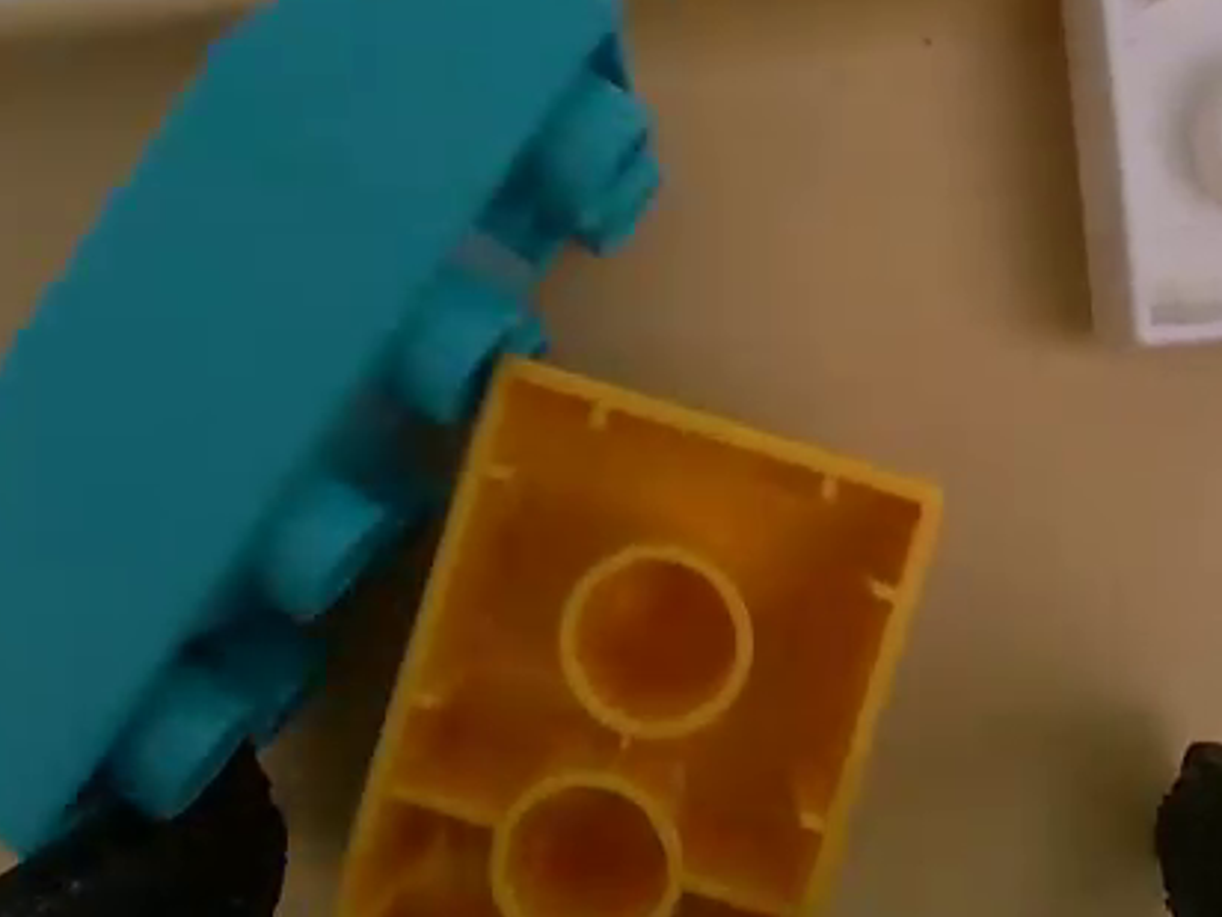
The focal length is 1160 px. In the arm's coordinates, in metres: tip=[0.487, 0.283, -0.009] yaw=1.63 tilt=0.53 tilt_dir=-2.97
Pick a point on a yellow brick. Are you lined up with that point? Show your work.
Yellow brick: at (742, 526)
Where the gripper would land: (713, 808)
Gap right in the picture ≈ 0.003 m
Gap up in the picture ≈ 0.024 m
Picture right, in the arm's axes = (cos(yaw), sin(yaw)) = (cos(1.63), sin(1.63)) = (-0.059, 0.998)
Picture up, in the arm's axes = (-sin(yaw), cos(yaw)) = (-0.998, -0.059)
Move = gap right × picture right + gap up × picture up = 0.003 × (-0.059, 0.998) + 0.024 × (-0.998, -0.059) = (-0.024, 0.002) m
Goal = tip + move = (0.487, 0.283) + (-0.024, 0.002) = (0.463, 0.285) m
Length of the move = √((-0.024)² + 0.002²) = 0.024 m
Lined up (within 0.02 m)? 0.024 ≥ 0.02, so no
